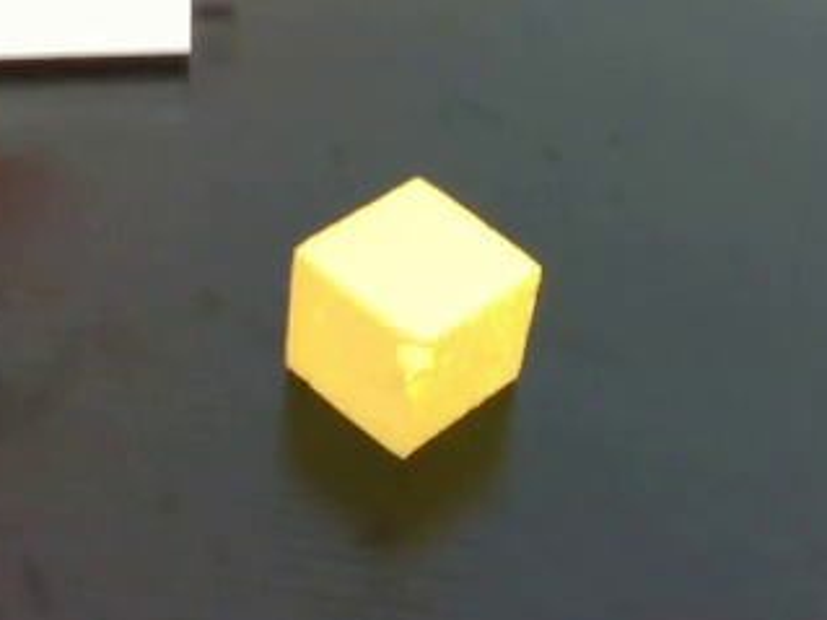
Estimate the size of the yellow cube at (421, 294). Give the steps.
Actual size ≈ 5.0 cm
Opposite edges: (333, 405), (480, 221)
Apparent size = √((480 - 333)² + (405 - 221)²) = 236 px
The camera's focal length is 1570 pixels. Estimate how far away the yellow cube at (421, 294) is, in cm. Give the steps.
Distance from the camera = focal length · actual size / apparent size = 1570 · 5.0 / 236 = 33.3 cm
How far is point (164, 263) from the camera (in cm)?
35.1
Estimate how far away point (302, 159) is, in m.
0.386
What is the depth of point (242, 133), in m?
0.388
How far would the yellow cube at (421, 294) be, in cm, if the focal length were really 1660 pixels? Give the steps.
Distance from the camera = focal length · actual size / apparent size = 1660 · 5.0 / 236 = 35.2 cm
